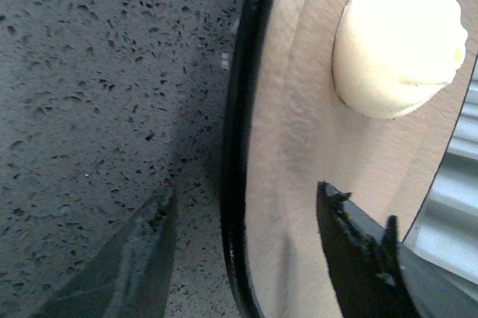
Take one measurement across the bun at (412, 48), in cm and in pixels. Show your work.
Real size: about 4.5 cm
Edges: (337, 29), (462, 61)
Size in the image = sqrt((462 - 337)^2 + (61 - 29)^2) = 129 px
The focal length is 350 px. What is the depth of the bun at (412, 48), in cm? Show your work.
Distance from the camera = focal length * real size / size in the image = 350 * 4.5 / 129 = 12.2 cm
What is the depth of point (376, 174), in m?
0.20
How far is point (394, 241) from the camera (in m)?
0.07
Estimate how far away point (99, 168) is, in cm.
10.0
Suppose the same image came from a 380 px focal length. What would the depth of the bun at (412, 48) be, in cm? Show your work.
Distance from the camera = focal length * real size / size in the image = 380 * 4.5 / 129 = 13.3 cm
